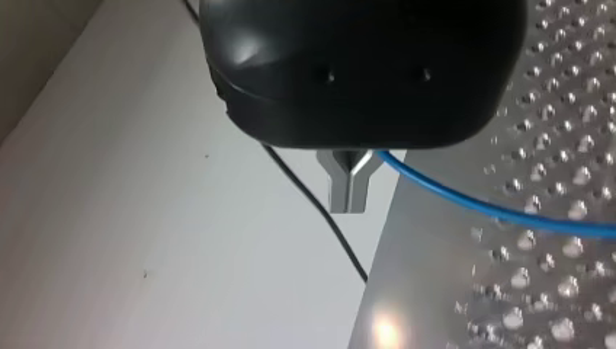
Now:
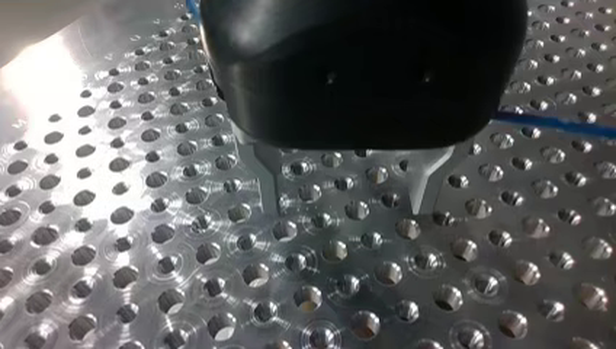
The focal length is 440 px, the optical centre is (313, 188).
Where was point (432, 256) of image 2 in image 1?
out of view
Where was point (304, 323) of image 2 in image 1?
out of view
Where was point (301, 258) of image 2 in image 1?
out of view
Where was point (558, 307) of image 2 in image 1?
out of view
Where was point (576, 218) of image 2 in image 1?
out of view
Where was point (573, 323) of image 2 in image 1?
out of view
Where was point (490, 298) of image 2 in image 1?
out of view
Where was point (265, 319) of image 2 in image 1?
out of view
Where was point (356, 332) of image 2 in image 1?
out of view
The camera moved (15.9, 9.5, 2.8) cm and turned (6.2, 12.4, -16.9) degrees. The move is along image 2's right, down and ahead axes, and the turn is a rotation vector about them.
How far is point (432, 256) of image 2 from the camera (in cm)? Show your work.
Match in image 1: out of view, so can't triangulate
Depth ≈ 15.2 cm
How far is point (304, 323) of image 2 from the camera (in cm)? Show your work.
Match in image 1: out of view, so can't triangulate
Depth ≈ 13.9 cm
